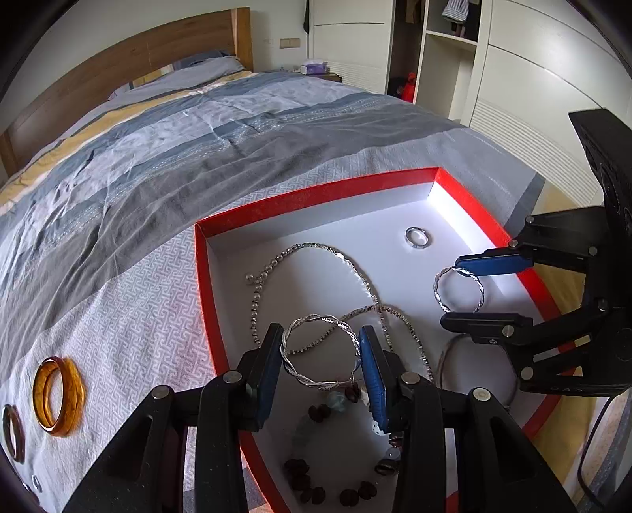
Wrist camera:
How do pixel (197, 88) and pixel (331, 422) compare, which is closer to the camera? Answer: Pixel (331, 422).
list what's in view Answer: A bed with a striped cover, a tray of jewellery, some loose rings or bangles, black gripper arms and a wardrobe.
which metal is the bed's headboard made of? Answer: It's not metal, it looks like brown wood.
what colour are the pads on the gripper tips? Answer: blue
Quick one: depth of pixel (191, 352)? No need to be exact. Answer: 13 centimeters.
